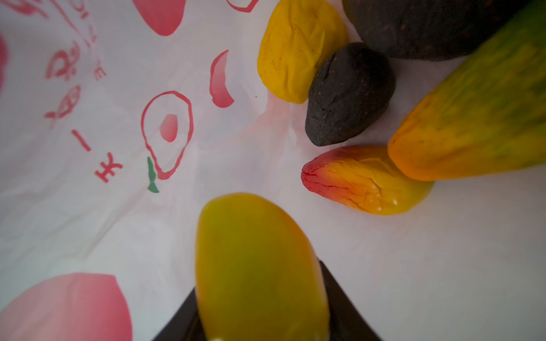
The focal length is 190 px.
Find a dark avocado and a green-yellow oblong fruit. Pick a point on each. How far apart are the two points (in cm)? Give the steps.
Dark avocado: at (348, 94), depth ≈ 12.1 cm
Green-yellow oblong fruit: at (478, 118), depth ≈ 6.7 cm
Gap in the image plane ≈ 3.4 cm
Depth gap = 12.1 - 6.7 = 5.4 cm
Total distance = √(gap in the image plane² + depth gap²) = √(3.4² + 5.4²) = 6.4 cm
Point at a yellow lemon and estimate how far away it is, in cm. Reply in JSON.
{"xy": [298, 50], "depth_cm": 14.3}
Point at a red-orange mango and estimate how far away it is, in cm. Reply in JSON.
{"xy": [363, 180], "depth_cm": 12.5}
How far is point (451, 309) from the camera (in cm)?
14.0
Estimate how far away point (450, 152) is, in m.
0.078
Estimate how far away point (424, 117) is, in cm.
8.5
